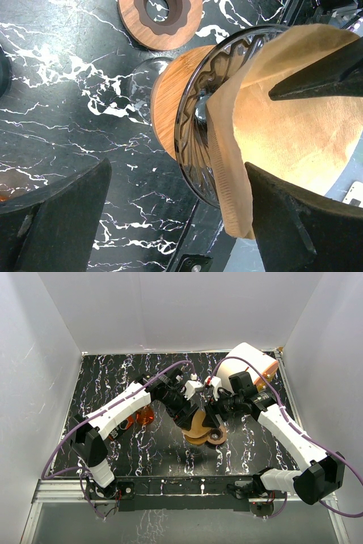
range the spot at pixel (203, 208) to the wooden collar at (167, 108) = 28.3 centimetres
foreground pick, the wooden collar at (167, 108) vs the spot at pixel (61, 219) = the spot at pixel (61, 219)
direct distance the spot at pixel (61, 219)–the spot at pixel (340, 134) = 16.1 centimetres
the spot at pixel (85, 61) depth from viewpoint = 26.3 centimetres
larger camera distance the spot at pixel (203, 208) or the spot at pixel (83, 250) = the spot at pixel (203, 208)
